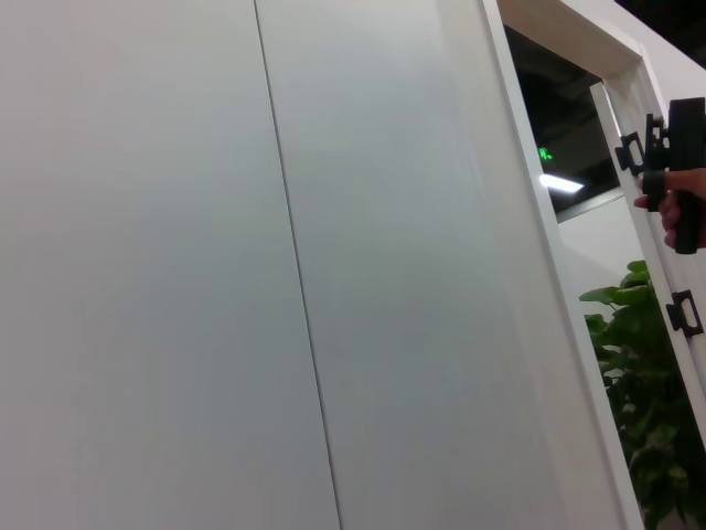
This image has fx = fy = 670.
1. Taking the point at x=496, y=263 as the reference, how far behind it is the point at x=620, y=28 in depth? No need to be exact. Reply in plain English.
115 cm, approximately.
2. What is the depth value of the point at x=23, y=451? No need to be exact. Reply in plain English.
I'd estimate 52 cm.
3. camera to the point at x=330, y=445 distance pls
No need to be exact. Reply in plain English.
75 cm from the camera.
4. From this vantage point, how far off is the point at x=222, y=27? No need to be exact. Reply in plain English.
Around 83 cm.
